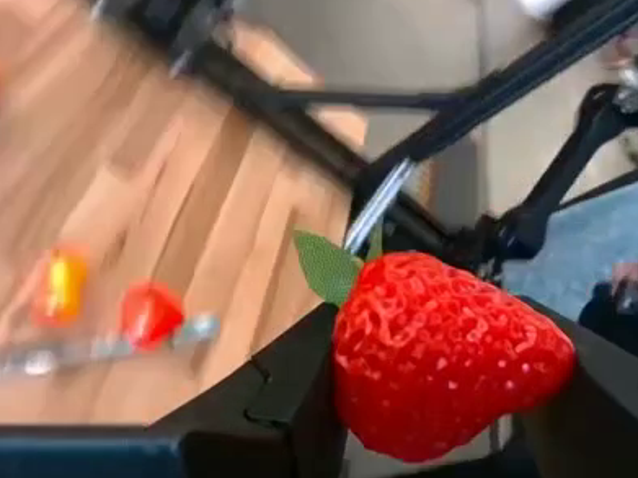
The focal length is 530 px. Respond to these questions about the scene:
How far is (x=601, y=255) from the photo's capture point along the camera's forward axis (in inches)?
88.59

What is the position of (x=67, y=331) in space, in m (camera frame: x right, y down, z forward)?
(-0.217, 0.081, 0.488)

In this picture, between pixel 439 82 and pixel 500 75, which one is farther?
pixel 439 82

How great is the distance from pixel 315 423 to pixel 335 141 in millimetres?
777

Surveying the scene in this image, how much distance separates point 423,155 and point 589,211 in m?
2.018

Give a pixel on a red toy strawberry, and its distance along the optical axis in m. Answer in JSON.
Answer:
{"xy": [446, 354], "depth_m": 0.076}

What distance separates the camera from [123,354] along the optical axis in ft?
1.669

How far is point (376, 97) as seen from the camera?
0.687 m

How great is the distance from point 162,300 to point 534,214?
22.36 inches

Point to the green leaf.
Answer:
(327, 268)

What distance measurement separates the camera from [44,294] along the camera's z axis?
48.8 centimetres

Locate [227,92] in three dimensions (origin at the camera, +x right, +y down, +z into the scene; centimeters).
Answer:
(-12.1, -19.8, 73.0)

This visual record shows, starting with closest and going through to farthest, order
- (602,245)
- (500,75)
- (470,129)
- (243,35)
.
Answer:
(500,75) → (470,129) → (243,35) → (602,245)

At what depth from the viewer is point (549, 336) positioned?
79 millimetres

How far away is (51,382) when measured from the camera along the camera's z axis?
0.464 metres

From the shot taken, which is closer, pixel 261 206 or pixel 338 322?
pixel 338 322

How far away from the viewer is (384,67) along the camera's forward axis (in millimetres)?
2928

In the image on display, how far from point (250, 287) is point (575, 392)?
0.573 metres

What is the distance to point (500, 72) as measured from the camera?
63.3 cm
